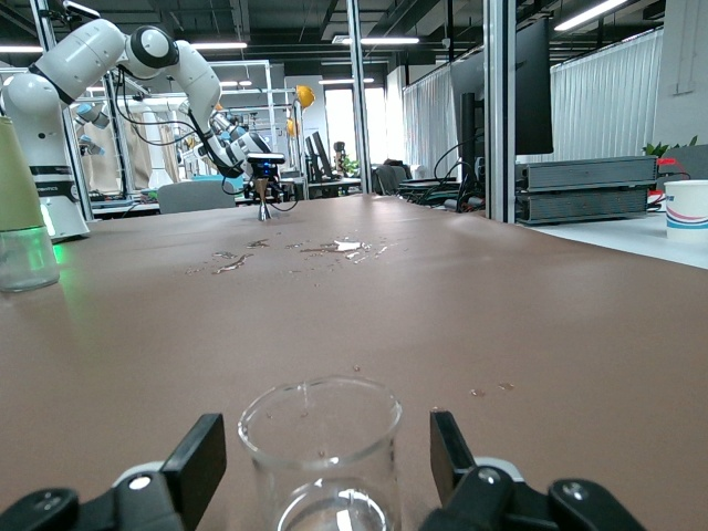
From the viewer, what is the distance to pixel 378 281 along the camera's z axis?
1.646 ft

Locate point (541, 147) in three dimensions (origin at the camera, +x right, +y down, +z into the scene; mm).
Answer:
(482, -311, 1110)

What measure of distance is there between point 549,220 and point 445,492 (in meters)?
0.831

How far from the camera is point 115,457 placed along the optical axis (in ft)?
0.706

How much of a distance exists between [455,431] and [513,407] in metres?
0.114

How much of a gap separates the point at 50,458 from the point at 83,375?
104mm

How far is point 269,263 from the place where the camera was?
0.647 m

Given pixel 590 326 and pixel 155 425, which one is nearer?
pixel 155 425

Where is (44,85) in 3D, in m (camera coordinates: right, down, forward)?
(-0.729, -0.425, 0.993)

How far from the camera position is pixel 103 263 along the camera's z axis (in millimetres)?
756

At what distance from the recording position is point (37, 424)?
0.824 feet

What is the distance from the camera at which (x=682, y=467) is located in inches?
7.04

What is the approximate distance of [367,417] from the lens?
22.6cm

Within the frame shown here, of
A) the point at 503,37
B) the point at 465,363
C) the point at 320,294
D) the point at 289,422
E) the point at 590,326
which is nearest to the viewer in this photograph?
the point at 289,422

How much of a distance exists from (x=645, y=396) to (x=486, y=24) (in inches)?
27.00

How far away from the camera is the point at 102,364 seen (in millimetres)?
329

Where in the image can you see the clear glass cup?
(321,454)

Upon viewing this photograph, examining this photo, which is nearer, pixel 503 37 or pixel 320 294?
pixel 320 294
